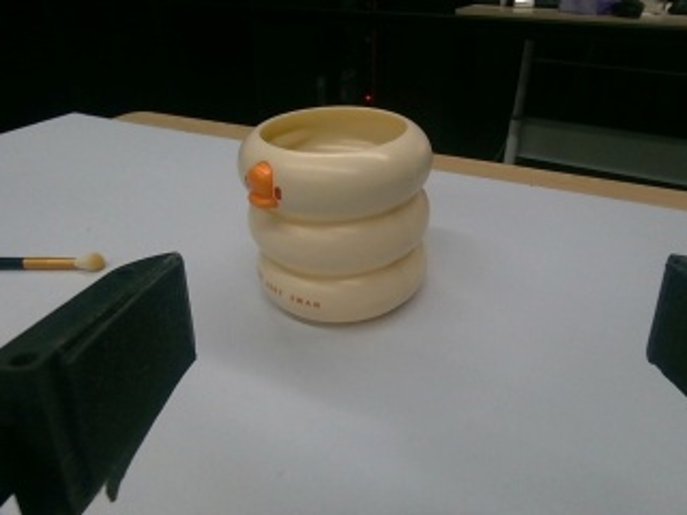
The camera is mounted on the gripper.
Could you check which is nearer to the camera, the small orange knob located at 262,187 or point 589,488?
point 589,488

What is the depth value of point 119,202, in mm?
414 millimetres

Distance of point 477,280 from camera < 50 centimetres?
yes

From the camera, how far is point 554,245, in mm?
324 millimetres

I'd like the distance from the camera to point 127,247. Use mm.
349 millimetres

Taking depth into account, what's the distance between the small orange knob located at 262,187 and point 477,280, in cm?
15.2 centimetres

